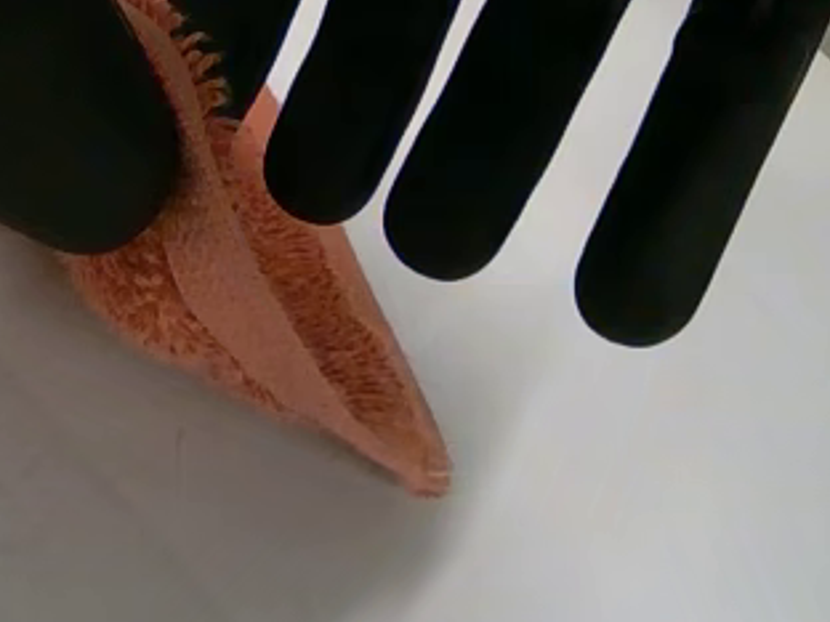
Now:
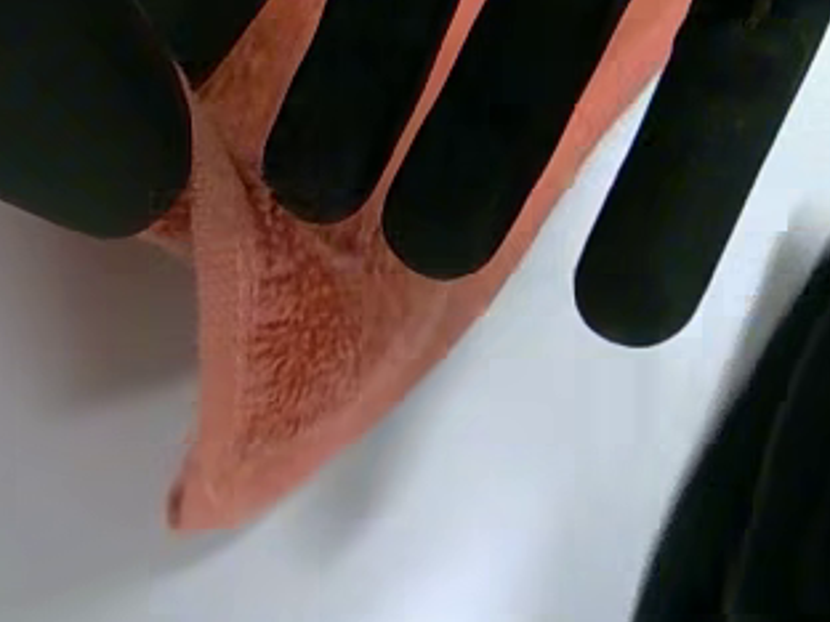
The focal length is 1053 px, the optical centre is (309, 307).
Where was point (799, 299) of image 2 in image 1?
out of view
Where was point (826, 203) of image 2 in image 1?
out of view
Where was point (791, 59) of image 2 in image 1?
on the gripper
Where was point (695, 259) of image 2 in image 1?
on the gripper
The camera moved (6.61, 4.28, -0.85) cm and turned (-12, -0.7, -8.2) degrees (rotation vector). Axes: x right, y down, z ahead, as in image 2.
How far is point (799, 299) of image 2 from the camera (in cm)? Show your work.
Same point in image 1: out of view, so can't triangulate
Depth by eye ≈ 31.7 cm
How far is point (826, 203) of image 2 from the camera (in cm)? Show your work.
Same point in image 1: out of view, so can't triangulate
Depth by eye ≈ 35.9 cm
